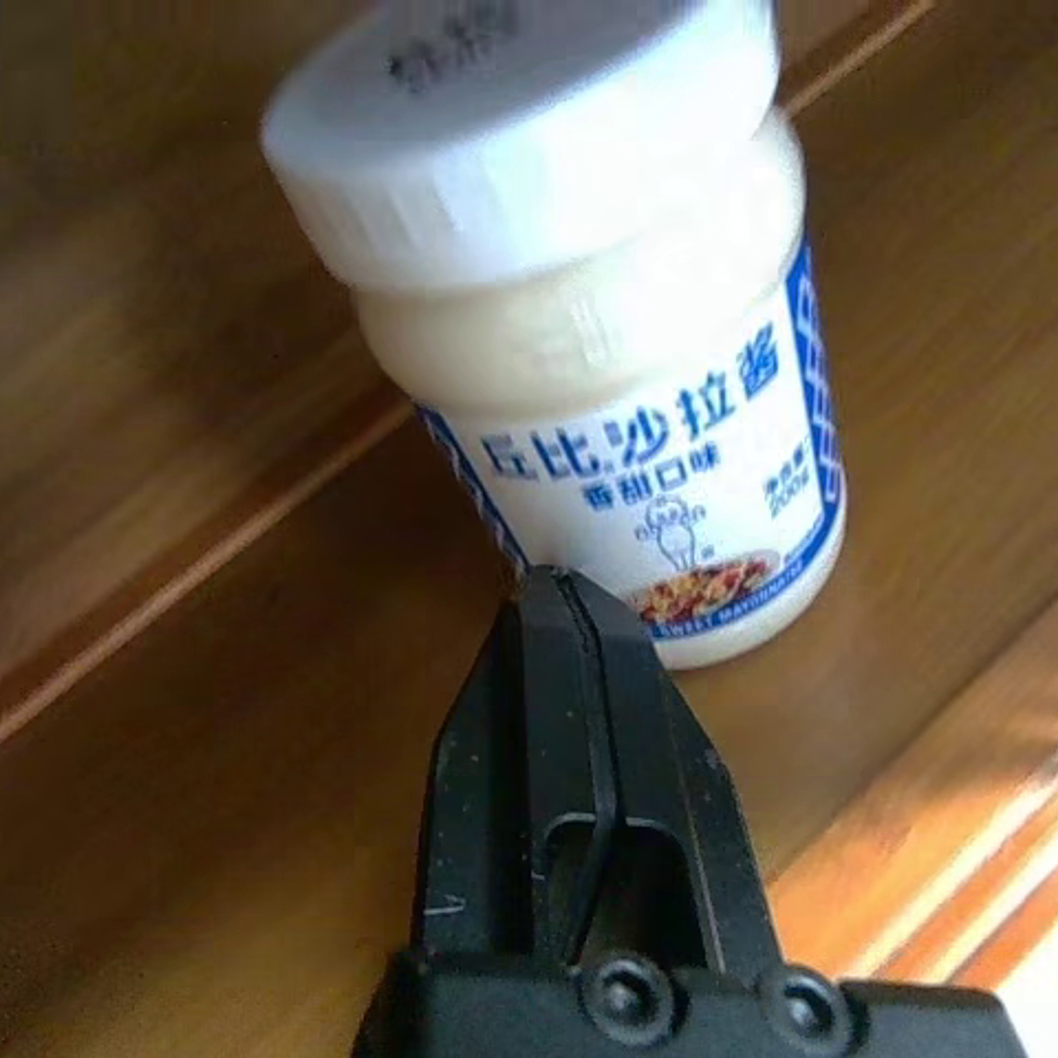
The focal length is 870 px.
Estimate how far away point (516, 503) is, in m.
0.120
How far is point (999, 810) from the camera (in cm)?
12.2
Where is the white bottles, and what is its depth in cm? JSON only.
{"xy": [587, 333], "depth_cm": 9.5}
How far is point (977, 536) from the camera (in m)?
0.146
